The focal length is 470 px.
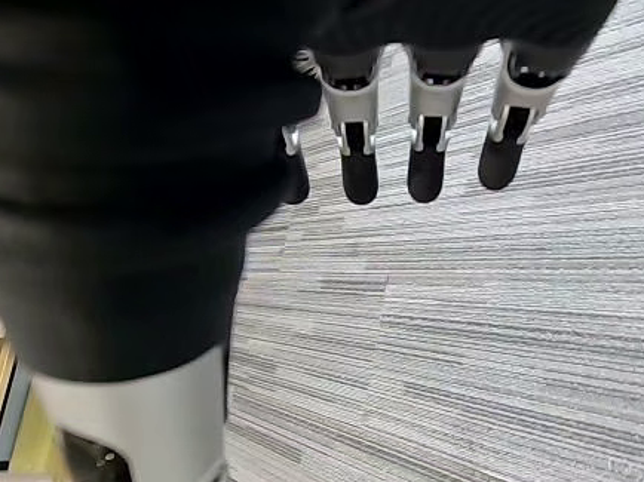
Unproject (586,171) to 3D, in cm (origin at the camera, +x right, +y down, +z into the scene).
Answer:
(37.1, -9.6, 65.5)

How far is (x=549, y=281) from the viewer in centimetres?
64.4

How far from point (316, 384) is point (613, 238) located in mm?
574

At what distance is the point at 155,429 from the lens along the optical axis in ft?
0.187

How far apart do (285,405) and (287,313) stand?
7.99 inches

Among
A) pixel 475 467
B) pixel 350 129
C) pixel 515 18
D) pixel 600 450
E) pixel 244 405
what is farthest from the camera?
pixel 244 405

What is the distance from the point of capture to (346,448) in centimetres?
80.4

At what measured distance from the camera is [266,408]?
99.4 centimetres

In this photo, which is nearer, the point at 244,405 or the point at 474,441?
the point at 474,441

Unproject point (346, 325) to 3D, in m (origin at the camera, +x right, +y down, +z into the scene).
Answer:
(0.049, 0.167, 0.898)

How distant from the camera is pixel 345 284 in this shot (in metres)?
0.937

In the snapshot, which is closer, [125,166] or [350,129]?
[125,166]

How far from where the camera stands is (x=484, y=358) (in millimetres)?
675

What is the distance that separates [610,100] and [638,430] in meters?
0.444

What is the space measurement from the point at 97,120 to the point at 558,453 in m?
0.674

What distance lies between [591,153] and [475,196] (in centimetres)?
17.7

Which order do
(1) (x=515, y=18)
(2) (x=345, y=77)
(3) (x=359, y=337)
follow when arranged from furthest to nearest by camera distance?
(3) (x=359, y=337) → (2) (x=345, y=77) → (1) (x=515, y=18)

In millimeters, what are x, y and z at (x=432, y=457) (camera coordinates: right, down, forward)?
(171, 334, 681)

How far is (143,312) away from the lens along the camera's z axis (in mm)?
49

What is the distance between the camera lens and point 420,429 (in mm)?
712

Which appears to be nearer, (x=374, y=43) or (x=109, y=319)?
(x=109, y=319)

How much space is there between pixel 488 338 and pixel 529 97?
0.611m

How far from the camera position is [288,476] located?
0.882m
